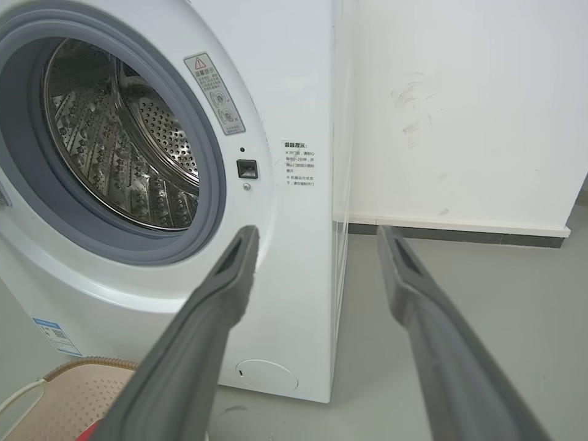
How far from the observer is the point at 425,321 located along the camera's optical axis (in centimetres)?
7.6

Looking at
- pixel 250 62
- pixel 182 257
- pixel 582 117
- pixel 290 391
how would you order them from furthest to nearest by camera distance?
pixel 582 117 → pixel 290 391 → pixel 182 257 → pixel 250 62

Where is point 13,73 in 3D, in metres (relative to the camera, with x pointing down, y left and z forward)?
(-0.185, 0.353, 0.379)

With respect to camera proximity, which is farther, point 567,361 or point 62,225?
point 567,361

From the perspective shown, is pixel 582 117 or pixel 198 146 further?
pixel 582 117

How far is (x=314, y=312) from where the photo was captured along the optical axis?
1.402ft

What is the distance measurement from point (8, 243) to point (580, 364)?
3.665ft

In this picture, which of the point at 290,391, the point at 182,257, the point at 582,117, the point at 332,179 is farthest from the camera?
the point at 582,117

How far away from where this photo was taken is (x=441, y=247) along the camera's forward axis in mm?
952

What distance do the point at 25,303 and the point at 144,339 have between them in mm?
258

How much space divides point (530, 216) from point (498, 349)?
47.0 cm

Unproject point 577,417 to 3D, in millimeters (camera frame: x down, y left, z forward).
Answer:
(369, -527, 500)

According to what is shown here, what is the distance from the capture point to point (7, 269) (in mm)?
542

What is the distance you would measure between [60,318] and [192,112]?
53.3 centimetres

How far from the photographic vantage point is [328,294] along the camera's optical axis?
0.403 m

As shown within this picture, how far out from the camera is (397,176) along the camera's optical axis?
2.999 feet

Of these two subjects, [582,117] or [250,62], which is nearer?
[250,62]

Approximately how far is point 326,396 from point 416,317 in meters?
0.556

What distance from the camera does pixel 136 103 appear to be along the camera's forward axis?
0.777 metres

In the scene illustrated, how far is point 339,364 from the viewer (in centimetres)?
65.1

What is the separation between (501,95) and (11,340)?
1.389 metres

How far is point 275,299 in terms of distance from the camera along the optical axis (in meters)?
0.428

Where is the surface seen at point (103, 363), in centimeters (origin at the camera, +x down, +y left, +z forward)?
(24.4, 32.5, 52.4)
